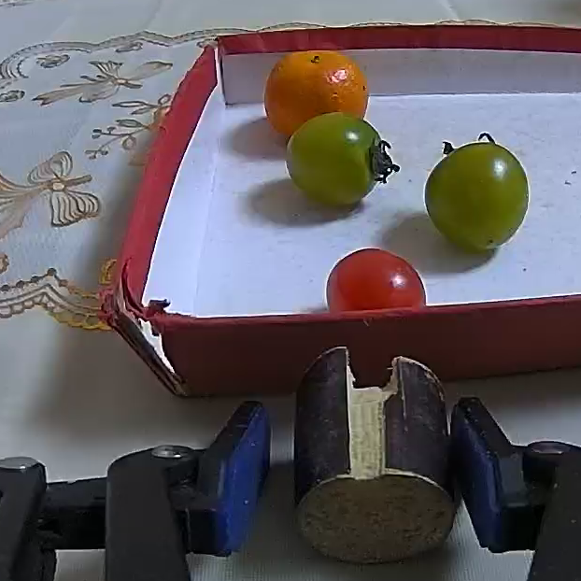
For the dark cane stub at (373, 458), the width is 3 cm.
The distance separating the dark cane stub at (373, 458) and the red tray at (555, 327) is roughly 7 cm.
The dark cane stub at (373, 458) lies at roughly 13 cm from the camera.
